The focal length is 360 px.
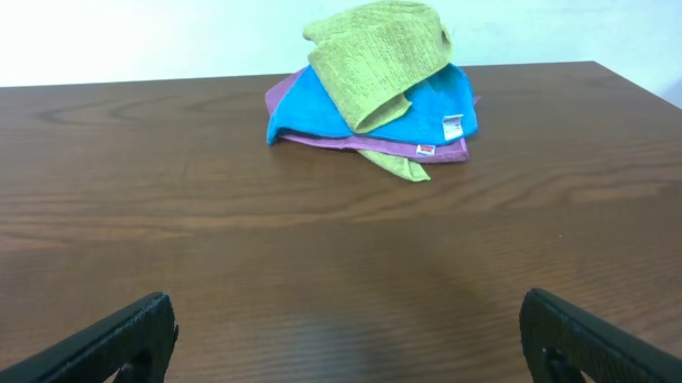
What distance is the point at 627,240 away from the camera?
310mm

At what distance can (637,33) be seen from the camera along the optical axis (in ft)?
2.044

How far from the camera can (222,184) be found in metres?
0.366

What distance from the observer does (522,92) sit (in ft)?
1.746

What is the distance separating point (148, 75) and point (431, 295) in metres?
0.556

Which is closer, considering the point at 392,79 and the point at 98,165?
the point at 392,79

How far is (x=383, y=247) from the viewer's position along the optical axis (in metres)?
0.304

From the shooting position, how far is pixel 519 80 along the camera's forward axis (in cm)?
56.7

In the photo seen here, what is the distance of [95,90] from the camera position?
532 millimetres

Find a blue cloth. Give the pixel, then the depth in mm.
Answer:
(311, 113), 393 mm

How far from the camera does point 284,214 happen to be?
1.097 ft

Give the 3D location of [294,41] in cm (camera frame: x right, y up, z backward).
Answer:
(-7.5, 24.5, -57.9)

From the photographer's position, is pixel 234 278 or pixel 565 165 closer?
pixel 234 278

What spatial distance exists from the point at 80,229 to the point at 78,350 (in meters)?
0.313

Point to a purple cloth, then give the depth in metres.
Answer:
(378, 145), 0.387 metres

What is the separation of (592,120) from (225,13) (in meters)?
0.544

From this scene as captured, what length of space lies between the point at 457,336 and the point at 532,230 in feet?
0.441

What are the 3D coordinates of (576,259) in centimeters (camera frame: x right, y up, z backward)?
(19.5, -5.6, -29.4)

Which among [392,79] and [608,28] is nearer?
[392,79]
